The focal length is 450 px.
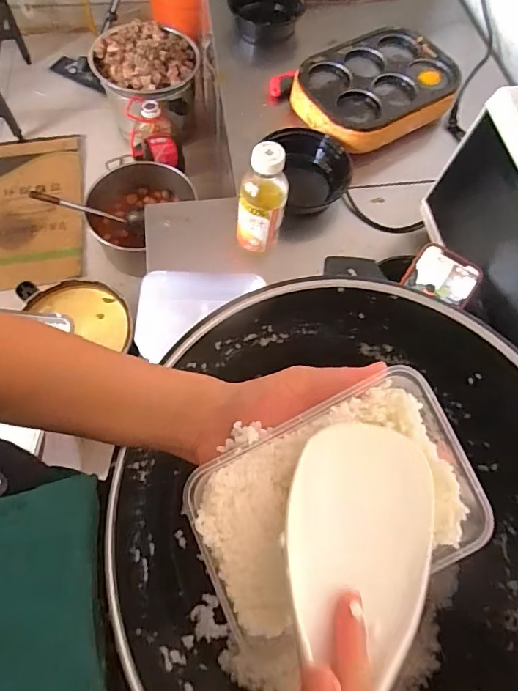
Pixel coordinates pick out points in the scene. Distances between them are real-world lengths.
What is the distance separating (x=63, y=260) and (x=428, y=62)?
130.4 cm

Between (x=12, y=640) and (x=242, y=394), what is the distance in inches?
6.60

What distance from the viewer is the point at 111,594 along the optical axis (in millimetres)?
324

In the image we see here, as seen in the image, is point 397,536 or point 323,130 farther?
point 323,130

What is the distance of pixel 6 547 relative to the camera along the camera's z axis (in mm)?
212

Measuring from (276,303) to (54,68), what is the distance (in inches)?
84.82

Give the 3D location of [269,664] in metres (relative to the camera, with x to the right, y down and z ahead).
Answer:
(0.008, 0.305, 0.504)

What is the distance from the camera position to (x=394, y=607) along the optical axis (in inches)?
11.14

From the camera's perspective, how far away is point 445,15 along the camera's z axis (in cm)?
102.3

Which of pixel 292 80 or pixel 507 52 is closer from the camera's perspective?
pixel 292 80

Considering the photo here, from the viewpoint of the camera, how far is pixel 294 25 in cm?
90.4

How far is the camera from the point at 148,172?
57.55 inches

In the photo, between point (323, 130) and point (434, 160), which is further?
point (434, 160)

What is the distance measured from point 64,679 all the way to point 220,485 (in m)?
0.109

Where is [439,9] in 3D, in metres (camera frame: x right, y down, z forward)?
(0.456, -0.850, 1.023)

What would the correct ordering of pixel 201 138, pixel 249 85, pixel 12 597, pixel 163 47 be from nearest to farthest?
pixel 12 597 < pixel 249 85 < pixel 163 47 < pixel 201 138

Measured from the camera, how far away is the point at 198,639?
1.726 feet

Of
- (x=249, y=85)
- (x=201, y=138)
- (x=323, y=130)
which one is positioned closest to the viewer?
(x=323, y=130)

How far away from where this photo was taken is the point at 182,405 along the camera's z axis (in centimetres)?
32.0

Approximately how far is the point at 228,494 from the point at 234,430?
38 mm

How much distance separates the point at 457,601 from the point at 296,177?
64.7 centimetres

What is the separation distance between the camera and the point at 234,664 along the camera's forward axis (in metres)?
0.511

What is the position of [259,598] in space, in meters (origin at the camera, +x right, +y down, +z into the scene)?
(-0.001, 0.140, 0.285)
